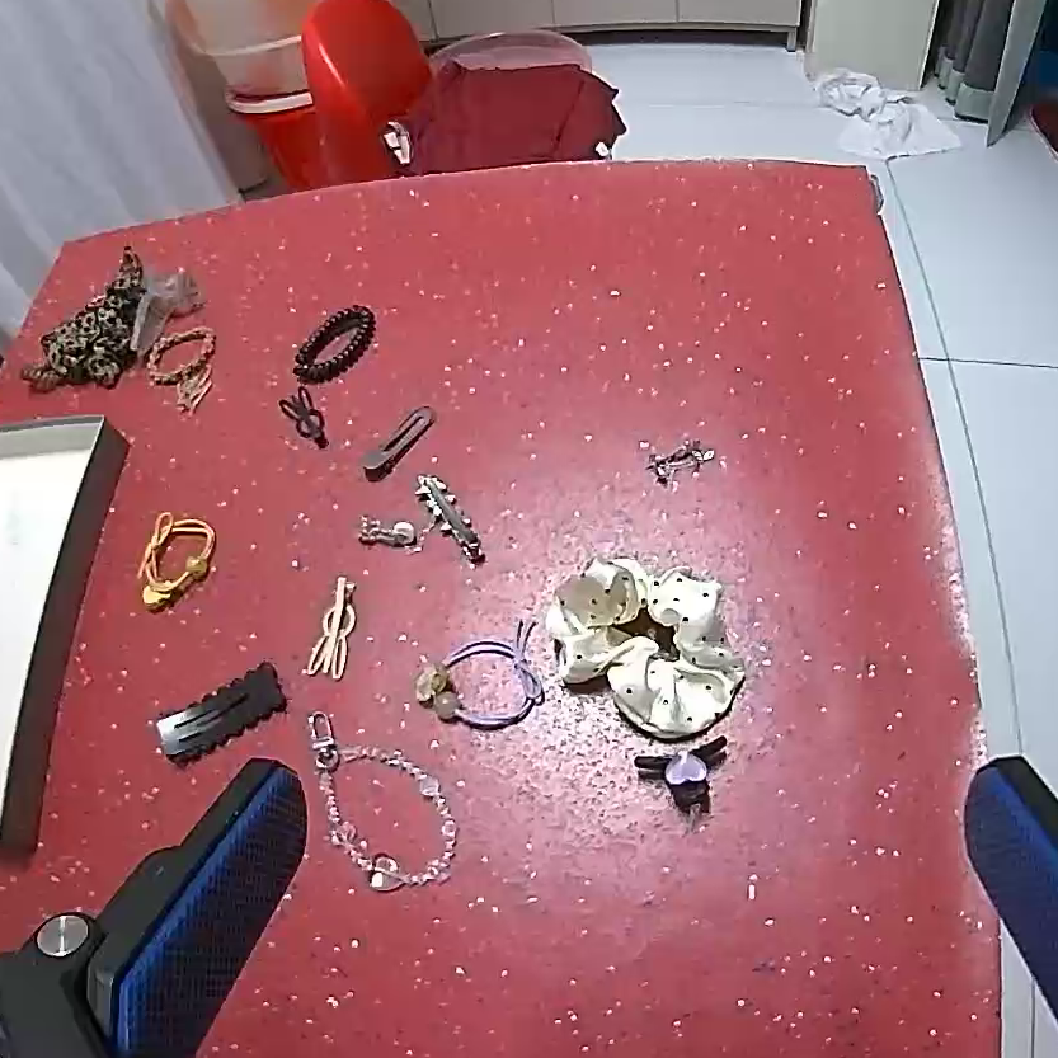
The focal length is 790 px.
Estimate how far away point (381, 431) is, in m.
0.456
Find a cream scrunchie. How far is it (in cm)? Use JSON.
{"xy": [677, 695], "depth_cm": 36.3}
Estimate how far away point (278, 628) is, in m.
0.403
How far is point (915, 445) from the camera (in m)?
0.440
